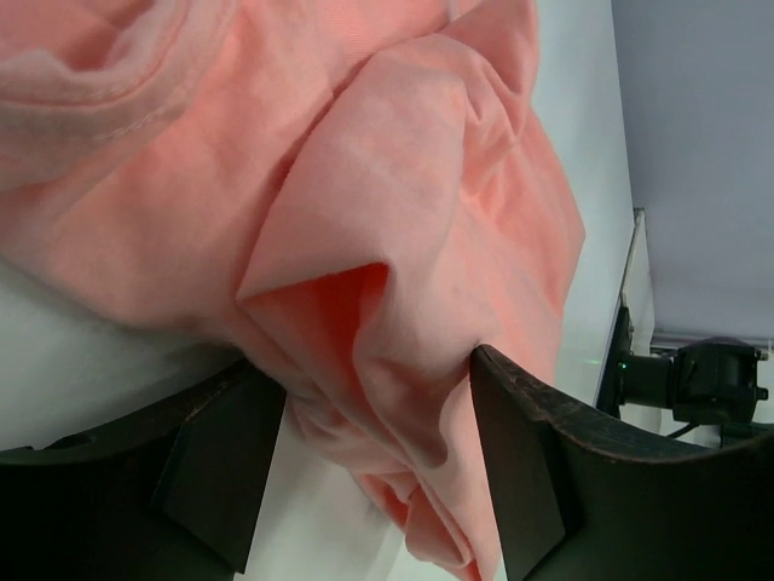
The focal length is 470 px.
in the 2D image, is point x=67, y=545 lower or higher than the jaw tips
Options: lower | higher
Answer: lower
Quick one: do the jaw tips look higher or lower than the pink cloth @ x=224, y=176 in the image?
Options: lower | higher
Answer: lower
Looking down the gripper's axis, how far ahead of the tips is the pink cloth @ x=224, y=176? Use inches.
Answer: 0.2 inches
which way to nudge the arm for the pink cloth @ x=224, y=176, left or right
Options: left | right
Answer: left
